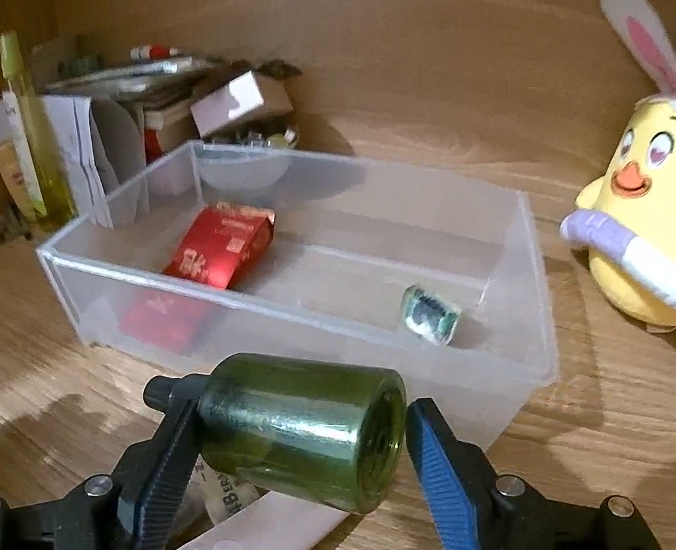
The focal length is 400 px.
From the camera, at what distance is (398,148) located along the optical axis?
384 mm

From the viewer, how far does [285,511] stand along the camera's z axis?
0.142 m

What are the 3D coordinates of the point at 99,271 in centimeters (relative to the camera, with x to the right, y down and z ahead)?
(-11.4, -0.4, 16.9)

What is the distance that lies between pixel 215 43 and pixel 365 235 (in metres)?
0.273

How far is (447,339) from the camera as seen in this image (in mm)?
230

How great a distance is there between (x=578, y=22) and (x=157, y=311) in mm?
389

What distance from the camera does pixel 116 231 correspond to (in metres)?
0.234

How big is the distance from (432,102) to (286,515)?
1.143 feet

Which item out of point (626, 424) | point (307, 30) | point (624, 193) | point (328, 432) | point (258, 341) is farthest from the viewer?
point (307, 30)

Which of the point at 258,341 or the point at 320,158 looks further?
the point at 320,158

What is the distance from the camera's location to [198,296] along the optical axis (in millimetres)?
158

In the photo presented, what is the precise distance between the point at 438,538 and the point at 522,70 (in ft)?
1.165

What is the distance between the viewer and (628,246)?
20.3cm

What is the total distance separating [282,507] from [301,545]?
0.71 inches

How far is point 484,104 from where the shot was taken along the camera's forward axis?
331mm

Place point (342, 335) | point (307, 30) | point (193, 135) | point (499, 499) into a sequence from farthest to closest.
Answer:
1. point (193, 135)
2. point (307, 30)
3. point (342, 335)
4. point (499, 499)

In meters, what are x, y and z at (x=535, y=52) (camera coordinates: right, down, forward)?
(0.177, -0.198, 0.285)

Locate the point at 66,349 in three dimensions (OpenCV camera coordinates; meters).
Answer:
(-0.182, 0.047, 0.222)

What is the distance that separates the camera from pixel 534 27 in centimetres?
27.2

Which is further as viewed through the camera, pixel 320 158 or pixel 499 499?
pixel 320 158

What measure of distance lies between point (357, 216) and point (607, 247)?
0.590 feet

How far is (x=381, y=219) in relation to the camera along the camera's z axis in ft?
0.952

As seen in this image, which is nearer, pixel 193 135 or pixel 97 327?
pixel 97 327
